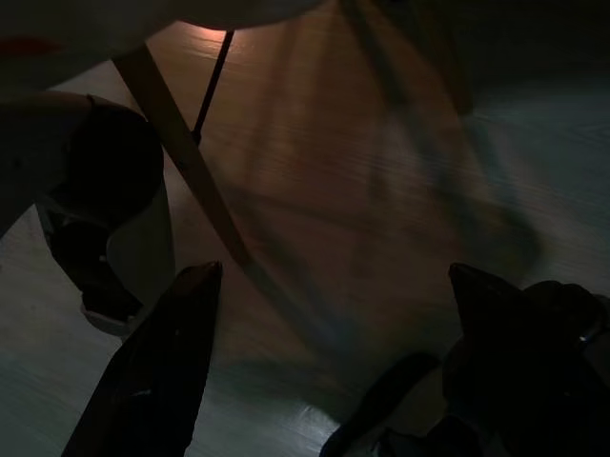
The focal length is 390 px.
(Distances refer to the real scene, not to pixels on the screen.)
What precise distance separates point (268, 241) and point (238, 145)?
0.152 m

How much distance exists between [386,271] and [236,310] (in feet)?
0.719

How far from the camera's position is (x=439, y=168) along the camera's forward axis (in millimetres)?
514

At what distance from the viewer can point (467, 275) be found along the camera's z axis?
0.100 m

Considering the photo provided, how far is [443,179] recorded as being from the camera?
0.510 meters

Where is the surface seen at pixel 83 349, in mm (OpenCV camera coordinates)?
(-325, 185, 562)

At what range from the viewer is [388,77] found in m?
0.542

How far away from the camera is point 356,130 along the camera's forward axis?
21.30 inches

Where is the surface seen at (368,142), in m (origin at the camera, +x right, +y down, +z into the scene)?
(0.087, -0.113, 0.535)

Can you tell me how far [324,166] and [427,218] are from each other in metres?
0.157

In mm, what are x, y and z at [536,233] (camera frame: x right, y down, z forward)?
(286, 12, 476)

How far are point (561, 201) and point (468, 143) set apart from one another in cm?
13.3

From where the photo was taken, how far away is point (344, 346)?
51.5cm

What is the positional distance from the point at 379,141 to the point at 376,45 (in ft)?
0.476

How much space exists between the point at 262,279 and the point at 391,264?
0.179 meters

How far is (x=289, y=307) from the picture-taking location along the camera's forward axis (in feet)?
1.747

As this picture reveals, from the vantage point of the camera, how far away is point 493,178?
0.498m

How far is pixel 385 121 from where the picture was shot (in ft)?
1.754
